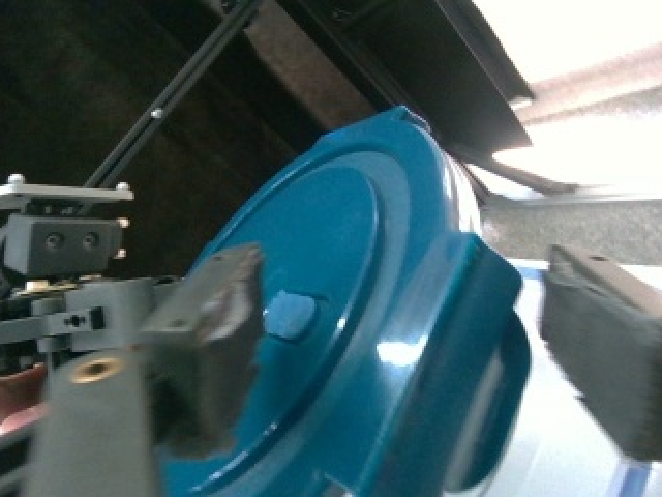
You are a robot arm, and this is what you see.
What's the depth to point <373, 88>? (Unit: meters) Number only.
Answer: 1.386
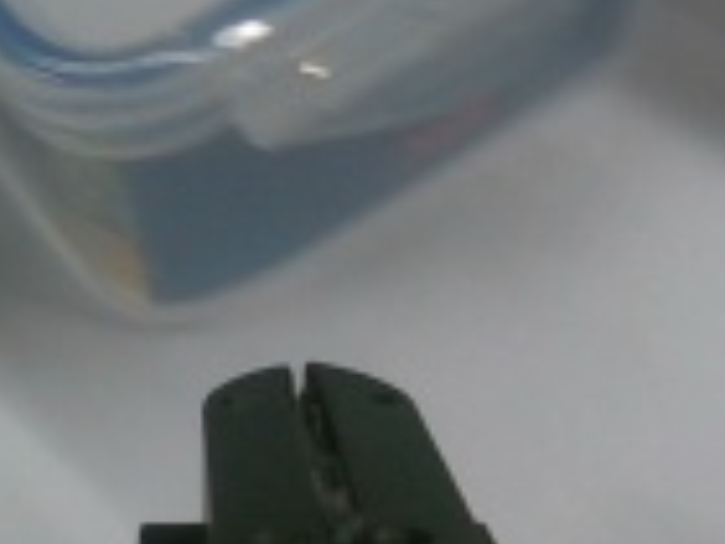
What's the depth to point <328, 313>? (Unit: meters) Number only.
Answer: 0.192
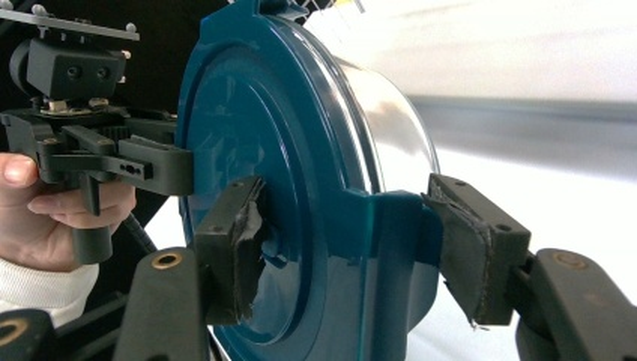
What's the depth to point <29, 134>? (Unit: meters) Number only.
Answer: 0.173
